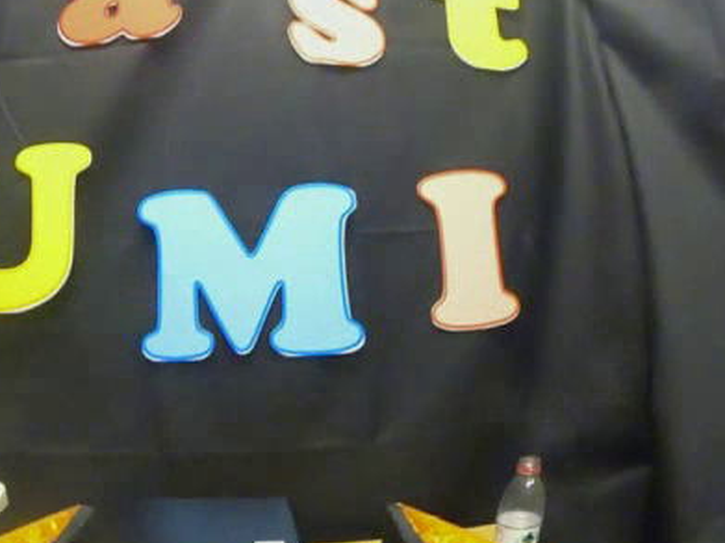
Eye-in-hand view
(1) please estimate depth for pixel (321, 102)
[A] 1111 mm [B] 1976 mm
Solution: A
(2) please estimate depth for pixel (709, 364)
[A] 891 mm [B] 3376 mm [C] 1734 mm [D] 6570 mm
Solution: A
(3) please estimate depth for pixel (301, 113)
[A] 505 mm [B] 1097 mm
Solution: B
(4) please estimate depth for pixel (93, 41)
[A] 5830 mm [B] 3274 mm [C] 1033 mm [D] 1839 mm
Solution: C
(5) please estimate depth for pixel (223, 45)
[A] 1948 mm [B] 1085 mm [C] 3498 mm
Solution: B
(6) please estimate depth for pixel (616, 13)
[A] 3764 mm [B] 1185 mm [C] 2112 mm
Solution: B
